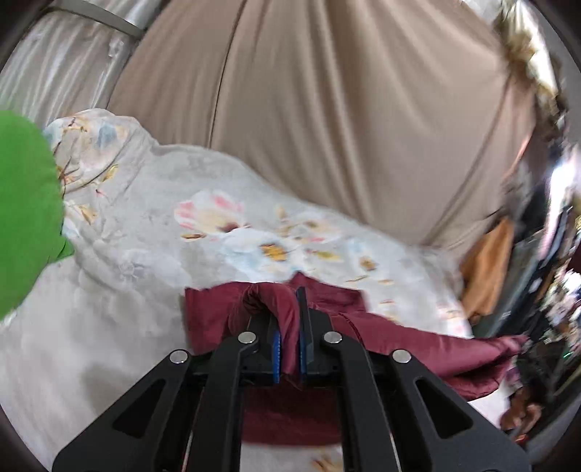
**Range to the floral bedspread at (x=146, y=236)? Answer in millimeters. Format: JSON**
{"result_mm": 388}

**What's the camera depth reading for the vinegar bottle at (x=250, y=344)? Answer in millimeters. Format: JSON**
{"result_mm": null}

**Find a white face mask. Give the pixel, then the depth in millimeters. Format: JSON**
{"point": null, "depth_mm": null}

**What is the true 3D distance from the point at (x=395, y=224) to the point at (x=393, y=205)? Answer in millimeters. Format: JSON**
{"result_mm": 104}

